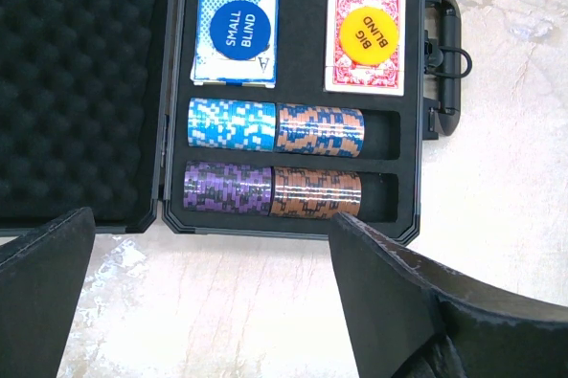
Left or right of the claw is the blue disc located at (241, 26)? Tell me briefly.

The answer is right.

Gripper pointing at the yellow disc located at (368, 31) with under 2 in of offset from its axis?

no

